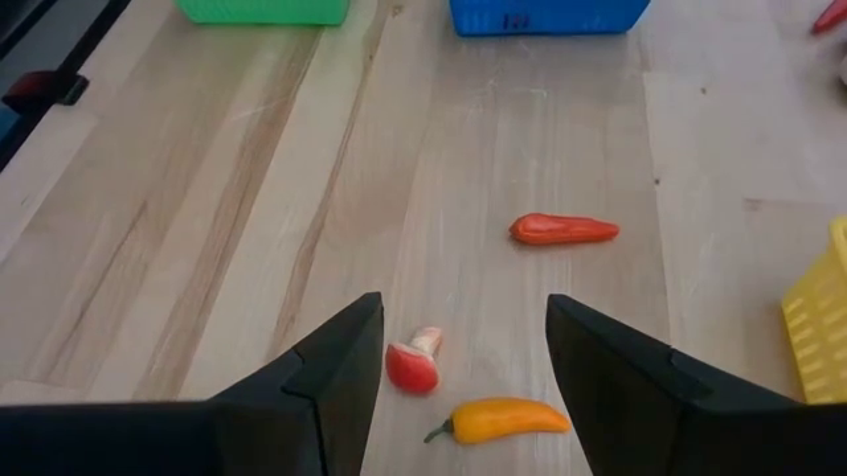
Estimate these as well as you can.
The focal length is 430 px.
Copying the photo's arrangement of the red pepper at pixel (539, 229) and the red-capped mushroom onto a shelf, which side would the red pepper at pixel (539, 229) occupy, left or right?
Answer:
right
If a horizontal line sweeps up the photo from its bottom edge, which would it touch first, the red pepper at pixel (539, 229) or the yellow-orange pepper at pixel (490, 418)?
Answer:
the yellow-orange pepper
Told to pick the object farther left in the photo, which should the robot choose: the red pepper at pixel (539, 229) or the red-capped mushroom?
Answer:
the red-capped mushroom
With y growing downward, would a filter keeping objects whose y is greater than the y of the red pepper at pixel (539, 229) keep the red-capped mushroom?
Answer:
yes
